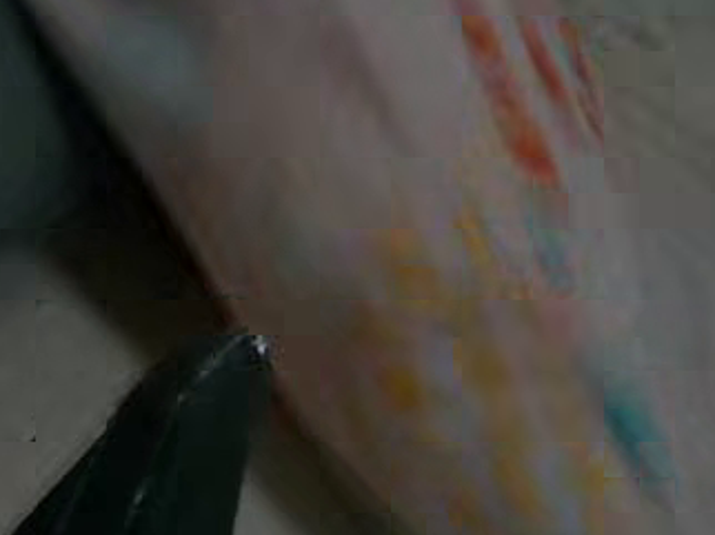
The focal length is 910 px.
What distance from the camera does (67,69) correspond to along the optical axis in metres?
0.297

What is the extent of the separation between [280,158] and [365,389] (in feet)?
0.235

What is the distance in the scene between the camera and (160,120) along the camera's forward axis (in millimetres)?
280

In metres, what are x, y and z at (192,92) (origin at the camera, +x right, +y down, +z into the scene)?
(-0.048, -0.051, 0.272)

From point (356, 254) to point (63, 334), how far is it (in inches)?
4.84

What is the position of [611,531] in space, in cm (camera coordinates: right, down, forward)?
(7.2, 7.5, 25.0)

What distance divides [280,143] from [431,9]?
70mm

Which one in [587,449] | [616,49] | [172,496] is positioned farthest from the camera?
[616,49]

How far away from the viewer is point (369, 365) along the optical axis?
0.267 metres

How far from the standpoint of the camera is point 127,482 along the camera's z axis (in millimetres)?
79

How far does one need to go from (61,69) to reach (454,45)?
12.6 cm

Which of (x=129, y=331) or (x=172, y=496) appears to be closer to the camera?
(x=172, y=496)

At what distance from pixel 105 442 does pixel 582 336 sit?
0.200 m

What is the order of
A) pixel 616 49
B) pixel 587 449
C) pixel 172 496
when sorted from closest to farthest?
pixel 172 496
pixel 587 449
pixel 616 49

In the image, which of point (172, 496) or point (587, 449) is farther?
point (587, 449)

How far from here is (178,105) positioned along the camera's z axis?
27.5cm

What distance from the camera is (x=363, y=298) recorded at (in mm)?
263

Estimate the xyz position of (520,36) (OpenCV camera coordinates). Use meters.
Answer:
(0.060, -0.085, 0.328)

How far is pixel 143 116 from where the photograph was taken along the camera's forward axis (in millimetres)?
283

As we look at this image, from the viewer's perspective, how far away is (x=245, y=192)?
0.887ft

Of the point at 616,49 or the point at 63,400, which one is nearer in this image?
the point at 63,400

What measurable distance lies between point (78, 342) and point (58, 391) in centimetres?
2.3

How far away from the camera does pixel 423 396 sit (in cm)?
26.1
